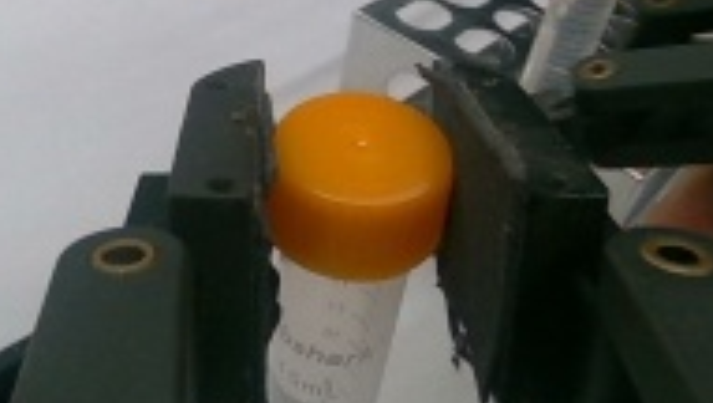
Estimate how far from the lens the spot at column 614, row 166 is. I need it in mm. around 151 mm
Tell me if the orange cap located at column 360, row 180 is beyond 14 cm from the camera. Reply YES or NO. NO
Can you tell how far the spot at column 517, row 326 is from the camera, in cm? around 8.3 cm
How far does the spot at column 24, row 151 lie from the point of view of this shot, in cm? around 29.2 cm
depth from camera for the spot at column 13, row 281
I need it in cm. around 25.2 cm
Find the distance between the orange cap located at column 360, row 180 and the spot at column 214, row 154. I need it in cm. around 1.8 cm
